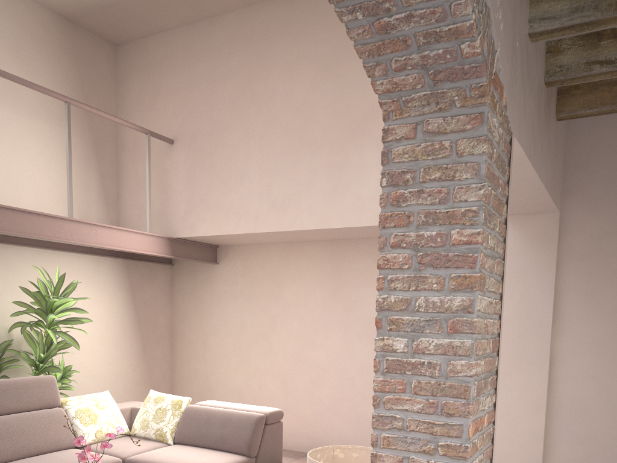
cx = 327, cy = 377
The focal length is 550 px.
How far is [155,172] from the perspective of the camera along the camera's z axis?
569cm

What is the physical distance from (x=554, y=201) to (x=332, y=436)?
3.15 metres

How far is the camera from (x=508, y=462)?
415 centimetres

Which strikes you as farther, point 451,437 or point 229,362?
point 229,362

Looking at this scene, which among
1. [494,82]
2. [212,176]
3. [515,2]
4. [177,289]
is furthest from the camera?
[177,289]

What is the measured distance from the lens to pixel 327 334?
566 centimetres

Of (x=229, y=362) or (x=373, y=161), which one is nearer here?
(x=373, y=161)

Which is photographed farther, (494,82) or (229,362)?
(229,362)

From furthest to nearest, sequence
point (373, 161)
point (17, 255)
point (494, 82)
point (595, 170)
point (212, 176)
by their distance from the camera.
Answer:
point (212, 176) > point (17, 255) > point (373, 161) > point (595, 170) > point (494, 82)

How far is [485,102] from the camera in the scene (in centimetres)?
187

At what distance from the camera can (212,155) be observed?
17.5ft

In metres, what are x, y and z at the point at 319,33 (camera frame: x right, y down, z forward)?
(-0.07, -2.94, 4.67)

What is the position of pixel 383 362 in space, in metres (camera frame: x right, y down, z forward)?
(0.22, -0.06, 2.14)

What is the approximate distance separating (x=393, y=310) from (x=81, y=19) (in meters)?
5.23

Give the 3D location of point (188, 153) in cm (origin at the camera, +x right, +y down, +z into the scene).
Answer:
(-139, -224, 546)

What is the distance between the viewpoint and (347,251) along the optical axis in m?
5.46

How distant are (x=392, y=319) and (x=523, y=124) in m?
1.14

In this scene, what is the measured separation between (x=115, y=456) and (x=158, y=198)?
2.91 m

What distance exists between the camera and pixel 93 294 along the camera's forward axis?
567 centimetres

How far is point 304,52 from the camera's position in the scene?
475cm

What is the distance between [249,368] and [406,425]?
13.9 ft

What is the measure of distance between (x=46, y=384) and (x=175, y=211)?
2.29m

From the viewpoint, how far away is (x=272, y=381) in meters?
6.04
